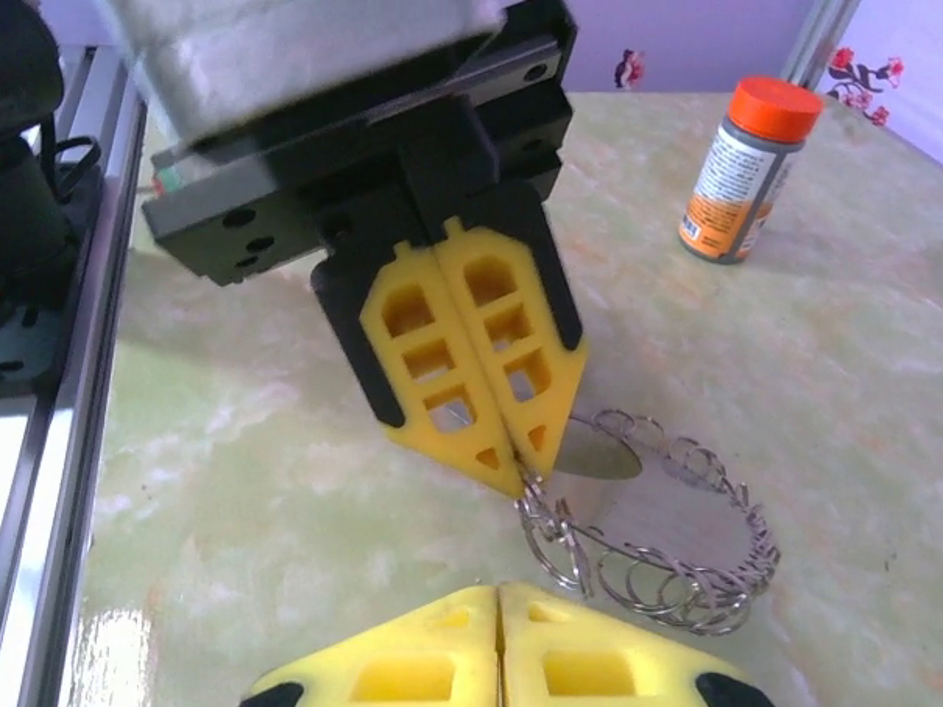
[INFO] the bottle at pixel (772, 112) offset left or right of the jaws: Right by 163 mm.
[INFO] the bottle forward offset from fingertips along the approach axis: 310 mm.
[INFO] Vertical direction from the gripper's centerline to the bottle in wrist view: Up.
